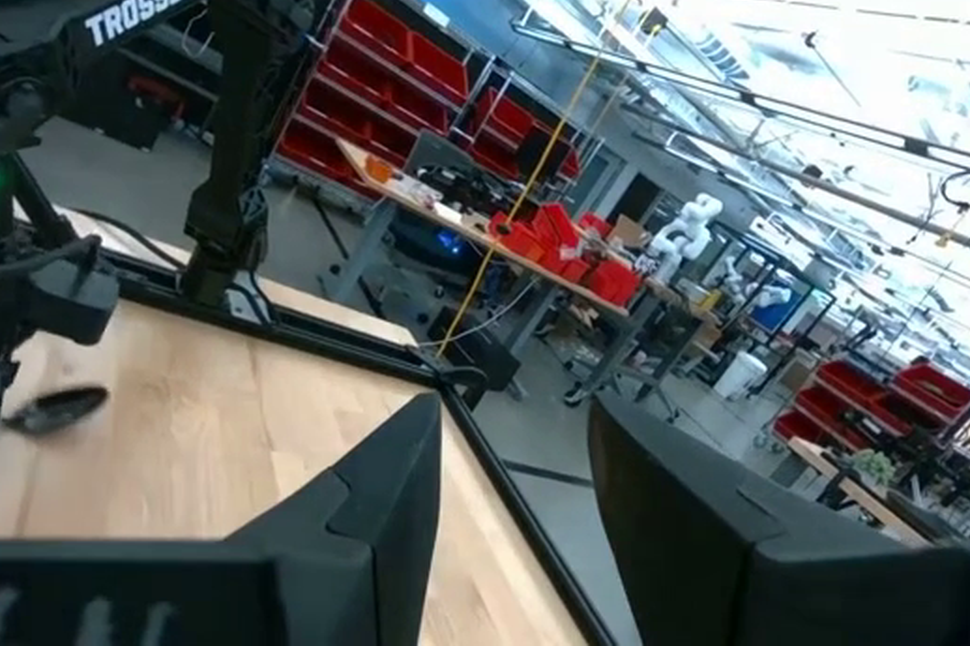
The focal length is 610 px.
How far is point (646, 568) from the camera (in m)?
0.080
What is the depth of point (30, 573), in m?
0.035
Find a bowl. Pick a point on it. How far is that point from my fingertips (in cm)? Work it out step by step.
Where the fingertips would meet: pixel (512, 415), depth ≈ 10.9 cm
Bowl: pixel (58, 407), depth ≈ 48.1 cm
Forward = object depth − fingertip depth = 48.1 − 10.9 = 37.2 cm
Right of the fingertips ≈ -32.7 cm
Down from the fingertips ≈ 5.8 cm
Distance = √(forward² + right² + down²) = √(37.2² + (-32.7)² + 5.8²) = 49.9 cm
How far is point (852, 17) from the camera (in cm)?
412.9
